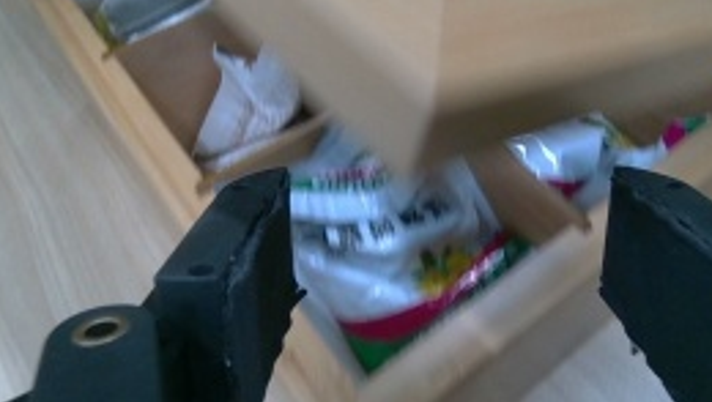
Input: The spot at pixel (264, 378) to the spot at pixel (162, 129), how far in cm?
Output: 11.0
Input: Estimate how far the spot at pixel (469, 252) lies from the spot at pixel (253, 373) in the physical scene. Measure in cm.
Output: 10.4
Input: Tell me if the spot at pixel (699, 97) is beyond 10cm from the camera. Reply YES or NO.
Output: YES
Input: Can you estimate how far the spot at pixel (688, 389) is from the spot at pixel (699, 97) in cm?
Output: 12.7
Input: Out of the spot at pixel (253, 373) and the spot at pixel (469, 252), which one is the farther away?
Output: spot at pixel (469, 252)
